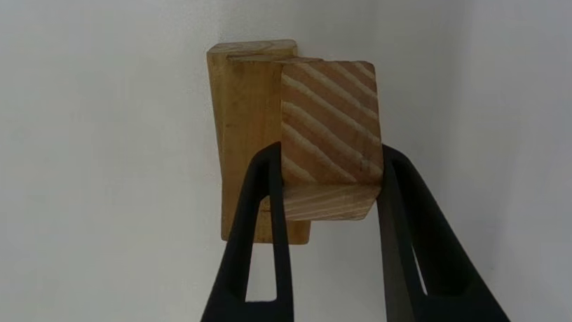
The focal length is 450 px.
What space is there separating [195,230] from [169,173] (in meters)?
0.027

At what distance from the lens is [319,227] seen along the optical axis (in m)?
0.192

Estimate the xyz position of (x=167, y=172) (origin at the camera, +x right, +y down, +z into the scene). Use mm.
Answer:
(-48, 5, 184)

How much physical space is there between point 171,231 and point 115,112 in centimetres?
5.4

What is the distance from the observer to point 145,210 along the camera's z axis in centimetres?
18.9

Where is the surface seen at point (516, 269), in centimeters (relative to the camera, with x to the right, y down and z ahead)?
(10.5, 5.0, 20.1)

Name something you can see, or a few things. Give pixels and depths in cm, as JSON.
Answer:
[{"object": "longer tan block", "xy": [244, 144], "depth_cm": 14.0}]

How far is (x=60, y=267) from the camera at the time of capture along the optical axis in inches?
7.82

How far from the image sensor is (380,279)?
0.201m

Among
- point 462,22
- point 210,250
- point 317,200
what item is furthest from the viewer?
point 210,250

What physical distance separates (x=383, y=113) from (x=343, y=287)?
81 millimetres

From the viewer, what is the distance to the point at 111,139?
0.179m

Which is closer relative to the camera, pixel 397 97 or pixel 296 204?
pixel 296 204

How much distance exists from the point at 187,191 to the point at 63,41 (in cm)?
7.1

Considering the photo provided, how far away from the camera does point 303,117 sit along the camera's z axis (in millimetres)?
116

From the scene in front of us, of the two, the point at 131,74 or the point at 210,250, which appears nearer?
the point at 131,74

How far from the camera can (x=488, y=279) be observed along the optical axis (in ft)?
0.665

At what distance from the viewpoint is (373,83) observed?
11.8cm
